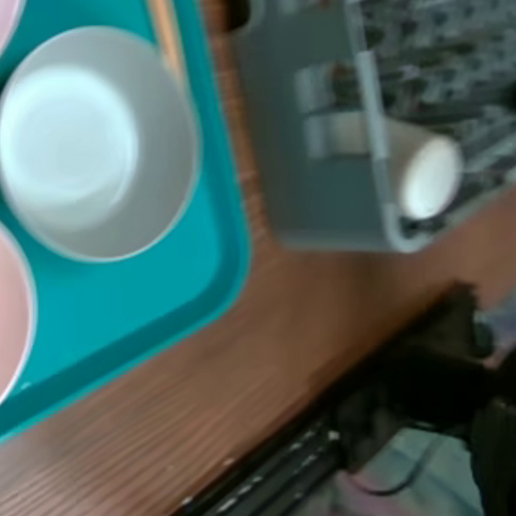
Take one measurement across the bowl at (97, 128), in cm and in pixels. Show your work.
True size ≈ 12.0 cm
Opposite edges: (31, 55), (162, 236)
Size in the image = √((162 − 31)² + (236 − 55)²) = 223 px
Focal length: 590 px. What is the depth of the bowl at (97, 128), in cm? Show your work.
Depth = focal length × true size ÷ size in the image = 590 × 12.0 ÷ 223 = 31.7 cm
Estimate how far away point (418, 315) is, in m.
0.582
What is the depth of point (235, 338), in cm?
43.4
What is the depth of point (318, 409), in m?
0.476
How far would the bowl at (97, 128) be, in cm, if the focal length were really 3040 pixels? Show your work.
Depth = focal length × true size ÷ size in the image = 3040 × 12.0 ÷ 223 = 163.6 cm
